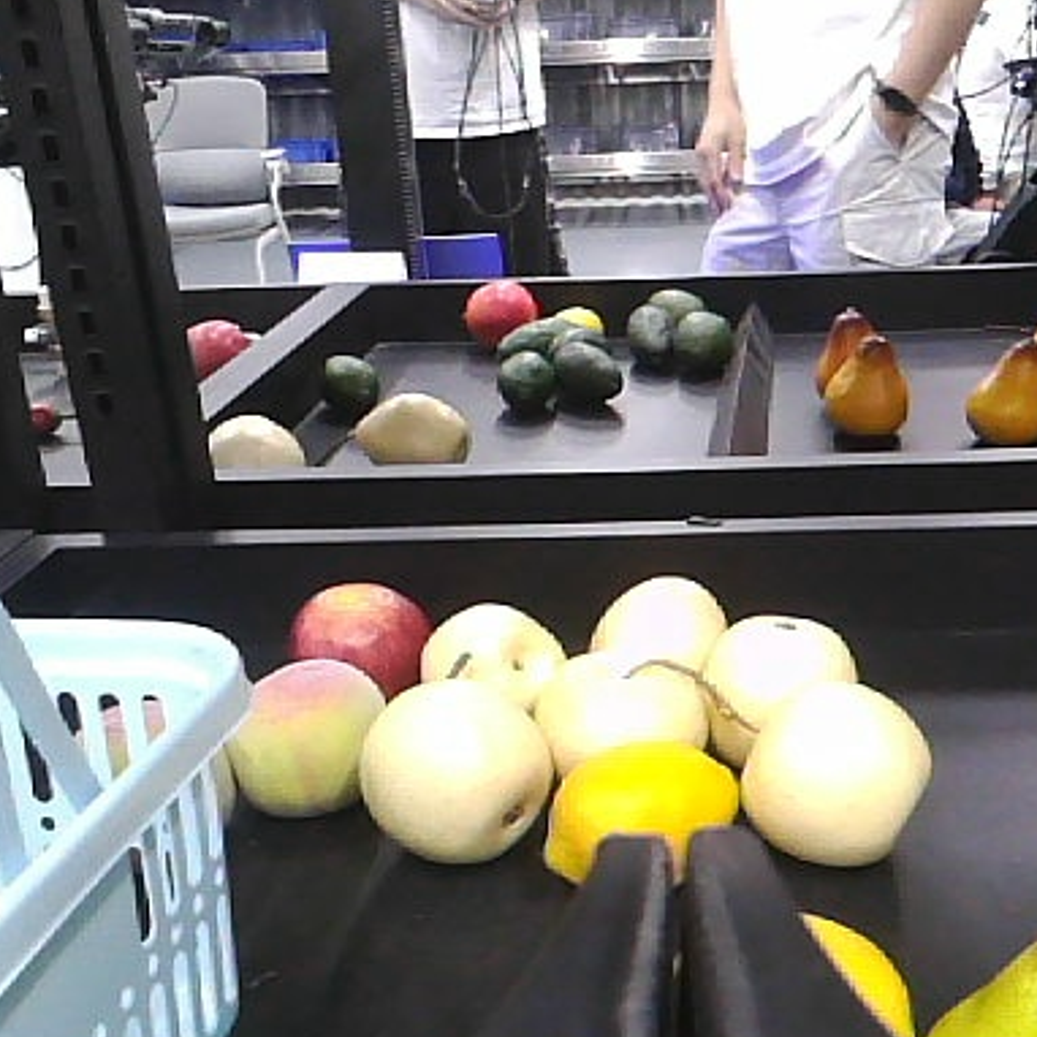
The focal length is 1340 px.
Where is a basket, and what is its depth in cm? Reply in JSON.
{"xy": [25, 978], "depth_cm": 36.7}
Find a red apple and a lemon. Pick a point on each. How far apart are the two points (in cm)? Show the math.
Red apple: pixel (367, 625), depth ≈ 72.6 cm
Lemon: pixel (669, 788), depth ≈ 57.7 cm
Gap in the image plane ≈ 17.5 cm
Depth gap = 72.6 - 57.7 = 14.9 cm
Distance = √(gap in the image plane² + depth gap²) = √(17.5² + 14.9²) = 23.0 cm
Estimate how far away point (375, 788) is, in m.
0.601
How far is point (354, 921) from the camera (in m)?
0.587
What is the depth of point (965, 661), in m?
0.795
